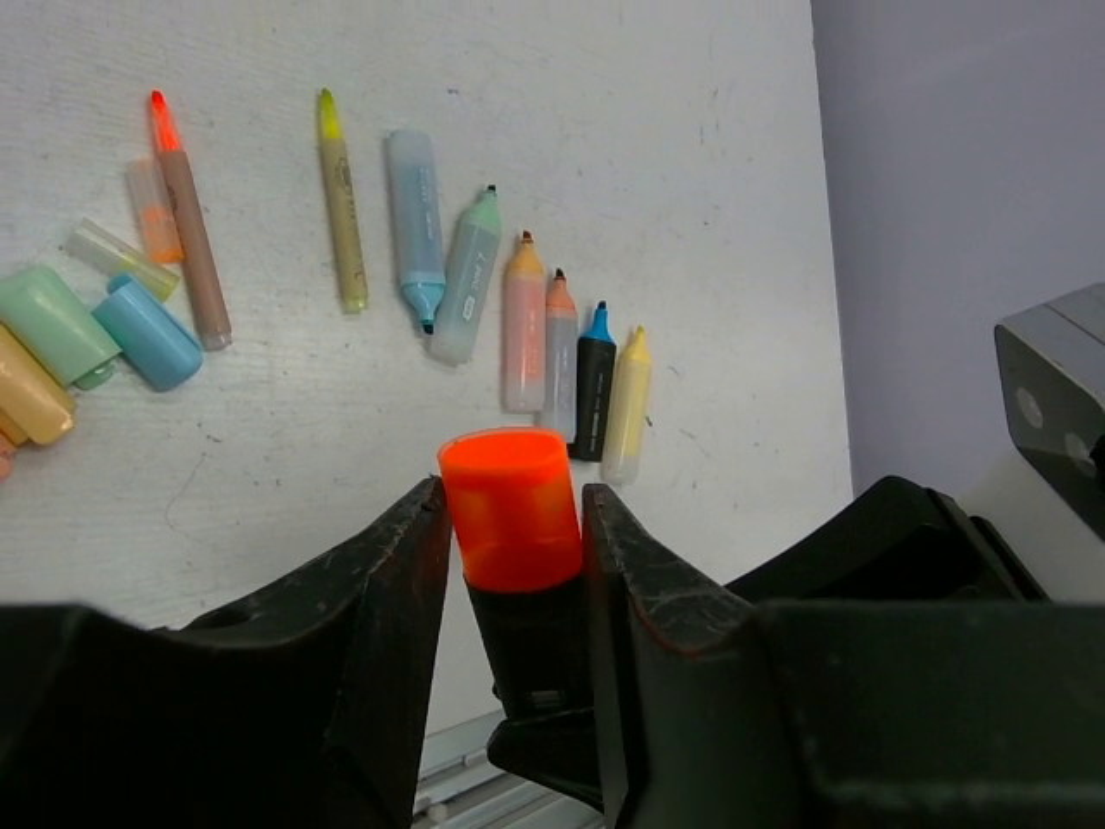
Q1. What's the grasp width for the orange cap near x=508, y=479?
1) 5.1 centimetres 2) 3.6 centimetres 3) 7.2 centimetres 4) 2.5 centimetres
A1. 4) 2.5 centimetres

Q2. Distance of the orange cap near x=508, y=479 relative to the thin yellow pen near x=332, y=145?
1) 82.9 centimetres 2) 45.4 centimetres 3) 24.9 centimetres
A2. 3) 24.9 centimetres

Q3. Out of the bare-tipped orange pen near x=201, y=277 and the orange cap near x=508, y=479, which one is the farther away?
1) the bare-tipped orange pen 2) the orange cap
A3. 1) the bare-tipped orange pen

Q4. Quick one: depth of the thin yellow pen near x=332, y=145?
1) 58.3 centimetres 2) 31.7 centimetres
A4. 2) 31.7 centimetres

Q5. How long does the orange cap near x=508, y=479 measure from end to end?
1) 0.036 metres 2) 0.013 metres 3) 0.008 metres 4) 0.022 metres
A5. 1) 0.036 metres

